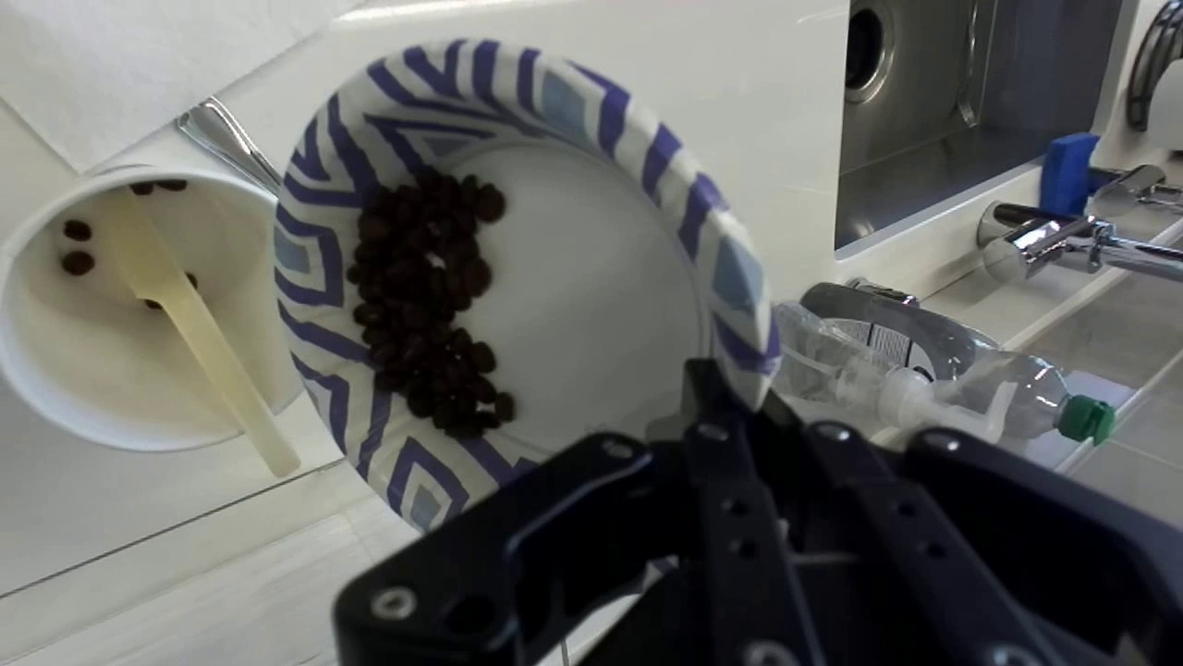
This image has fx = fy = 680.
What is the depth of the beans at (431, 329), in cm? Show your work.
Physical size ≈ 7.7 cm
Edge pixels: (423, 171), (436, 427)
Size in pixels = √((436 - 423)² + (427 - 171)²) = 256 px
Depth = focal length × physical size / size in pixels = 680 × 7.7 / 256 = 20.5 cm
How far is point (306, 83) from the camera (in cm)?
30.1
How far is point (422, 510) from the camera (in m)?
0.195
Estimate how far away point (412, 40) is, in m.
0.322
